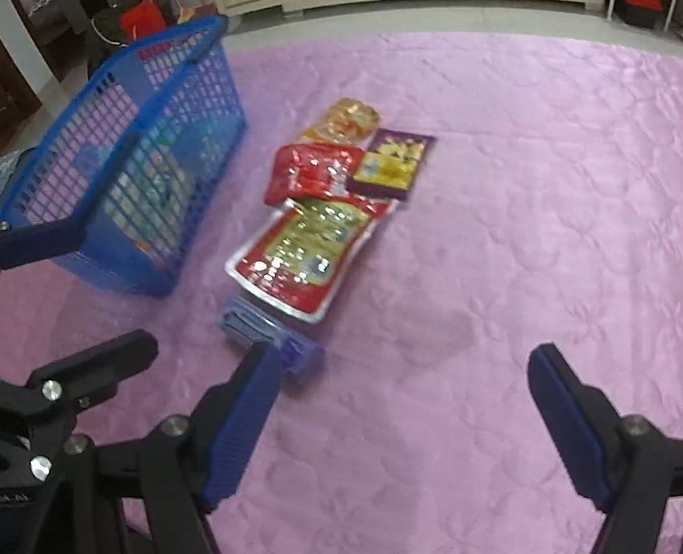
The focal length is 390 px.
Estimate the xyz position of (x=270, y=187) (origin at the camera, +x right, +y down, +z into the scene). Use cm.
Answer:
(-6.3, -7.6, 32.5)

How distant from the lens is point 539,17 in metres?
1.06

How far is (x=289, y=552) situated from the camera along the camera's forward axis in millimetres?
197

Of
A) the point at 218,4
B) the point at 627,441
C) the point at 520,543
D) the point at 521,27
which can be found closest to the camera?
the point at 627,441

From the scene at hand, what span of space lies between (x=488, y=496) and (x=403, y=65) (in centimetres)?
41.1

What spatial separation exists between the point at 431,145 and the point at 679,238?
0.743 ft

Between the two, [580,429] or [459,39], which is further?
[459,39]

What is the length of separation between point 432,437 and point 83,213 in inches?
9.73

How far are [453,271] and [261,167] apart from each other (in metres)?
0.20

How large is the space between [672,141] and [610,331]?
0.23 m

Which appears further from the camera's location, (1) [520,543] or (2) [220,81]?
(2) [220,81]

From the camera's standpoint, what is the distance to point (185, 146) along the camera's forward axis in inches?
11.44

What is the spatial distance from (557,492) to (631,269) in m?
0.16

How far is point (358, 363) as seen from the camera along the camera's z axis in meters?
0.24

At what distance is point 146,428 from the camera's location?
0.846 feet

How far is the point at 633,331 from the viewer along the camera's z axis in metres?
0.20

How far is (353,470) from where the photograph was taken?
213 mm

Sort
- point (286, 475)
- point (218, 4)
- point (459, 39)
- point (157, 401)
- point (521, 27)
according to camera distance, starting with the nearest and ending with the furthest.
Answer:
point (286, 475) < point (157, 401) < point (459, 39) < point (521, 27) < point (218, 4)

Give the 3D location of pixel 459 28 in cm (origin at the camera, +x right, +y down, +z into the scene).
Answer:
(38.8, -87.8, 110.3)

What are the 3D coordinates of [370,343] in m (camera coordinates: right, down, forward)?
(0.018, 0.043, 0.246)

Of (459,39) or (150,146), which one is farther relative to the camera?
(459,39)

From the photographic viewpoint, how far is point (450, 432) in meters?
0.21

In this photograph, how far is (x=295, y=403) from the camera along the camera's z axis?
0.790 feet
